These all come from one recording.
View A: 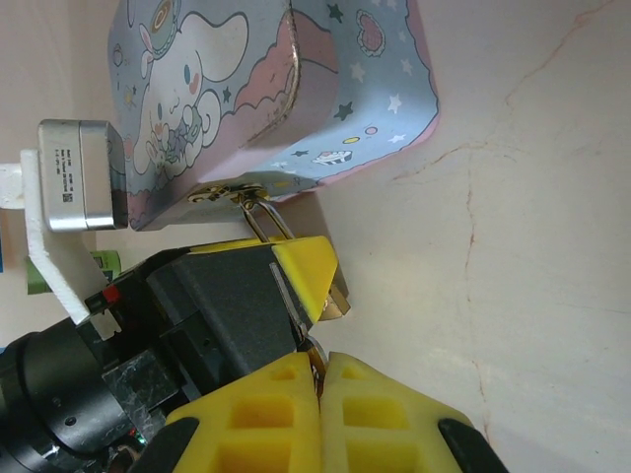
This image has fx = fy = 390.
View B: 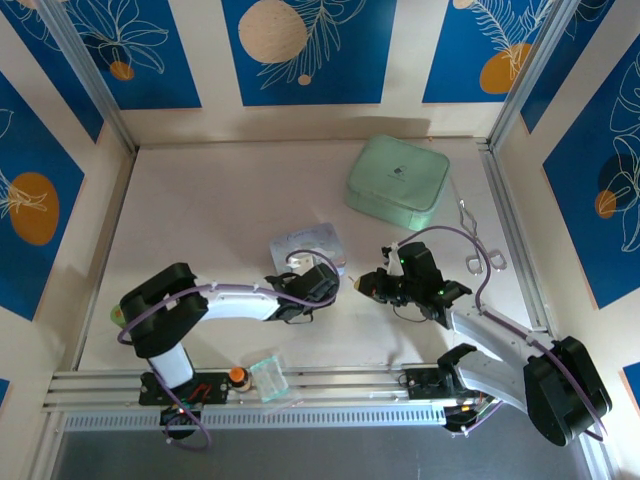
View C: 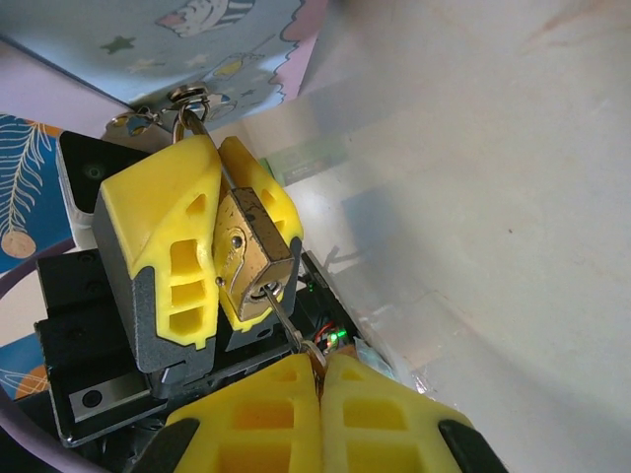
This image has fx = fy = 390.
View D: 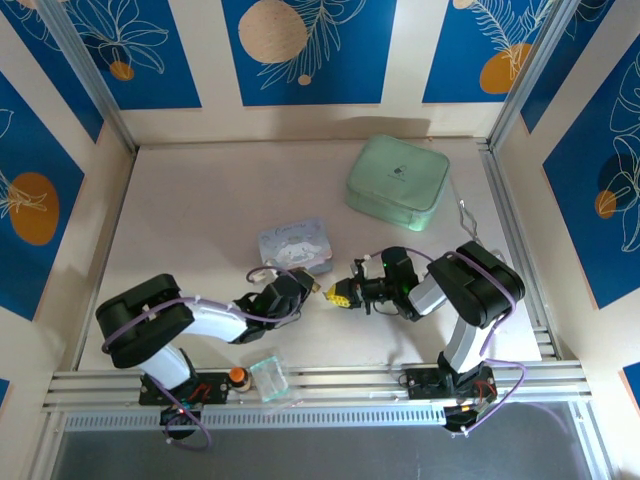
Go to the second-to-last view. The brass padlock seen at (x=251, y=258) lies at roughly 10.0 cm from the camera.
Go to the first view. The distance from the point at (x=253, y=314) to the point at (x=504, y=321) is 9.0 cm.
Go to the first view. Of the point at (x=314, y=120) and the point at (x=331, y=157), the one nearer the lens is the point at (x=314, y=120).
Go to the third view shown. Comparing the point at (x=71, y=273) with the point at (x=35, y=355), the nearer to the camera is the point at (x=71, y=273).
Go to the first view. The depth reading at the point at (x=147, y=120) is 19.6 cm.
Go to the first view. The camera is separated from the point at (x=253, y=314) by 14.3 cm.
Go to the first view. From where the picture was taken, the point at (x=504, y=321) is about 13.7 cm away.
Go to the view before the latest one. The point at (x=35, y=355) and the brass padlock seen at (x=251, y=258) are 83.7 cm apart.
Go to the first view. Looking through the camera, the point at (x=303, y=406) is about 6.7 cm away.
